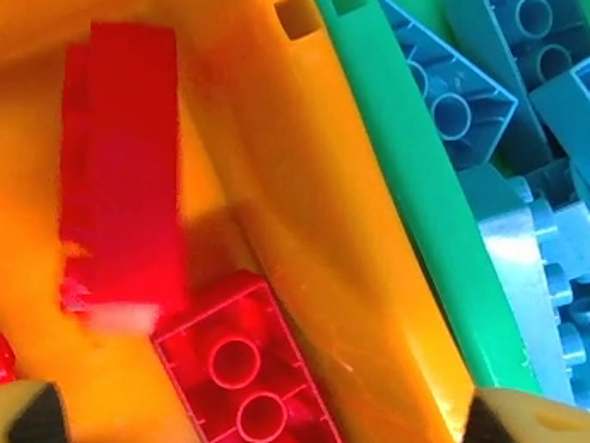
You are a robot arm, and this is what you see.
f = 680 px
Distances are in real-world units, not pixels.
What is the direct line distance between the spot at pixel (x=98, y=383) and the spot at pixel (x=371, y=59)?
11.5 cm.
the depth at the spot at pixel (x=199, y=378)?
17.3 cm.
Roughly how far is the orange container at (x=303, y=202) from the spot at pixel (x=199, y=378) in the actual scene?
6.2 cm.
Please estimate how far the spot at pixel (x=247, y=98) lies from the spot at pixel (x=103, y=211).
3.8 cm.
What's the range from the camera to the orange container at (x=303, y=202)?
13.7 cm.
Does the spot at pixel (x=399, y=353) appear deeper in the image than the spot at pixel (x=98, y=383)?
No.
